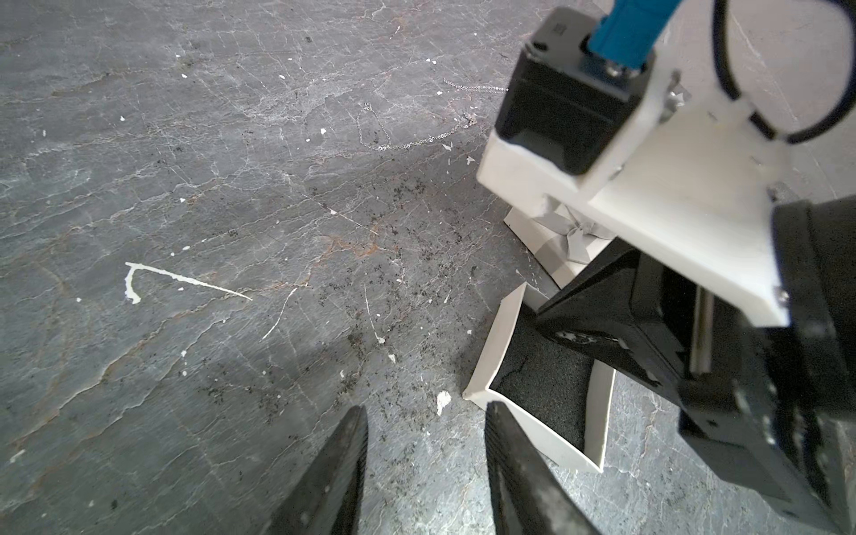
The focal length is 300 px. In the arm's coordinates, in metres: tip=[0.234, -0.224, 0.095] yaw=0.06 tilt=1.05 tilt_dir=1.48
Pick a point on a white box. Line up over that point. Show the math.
White box: at (586, 461)
Spot straight below the gripper: (389, 438)
Error right in the image: about 0.107 m
Error up in the image: about -0.010 m
Image right, in the arm's axes = (cos(yaw), sin(yaw)) = (cos(0.06), sin(0.06)) = (0.998, 0.060)
Image up, in the arm's axes = (-sin(yaw), cos(yaw)) = (-0.060, 0.998)
Move = error right * image right + error up * image up = 0.107 * (0.998, 0.060) + (-0.010) * (-0.060, 0.998) = (0.107, -0.004) m
New position = tip + move = (0.234, -0.224) + (0.107, -0.004) = (0.341, -0.228) m
Distance to move = sqrt(0.107^2 + (-0.004)^2) = 0.107 m
Already lined up (within 0.02 m)? 0.107 >= 0.02, so no
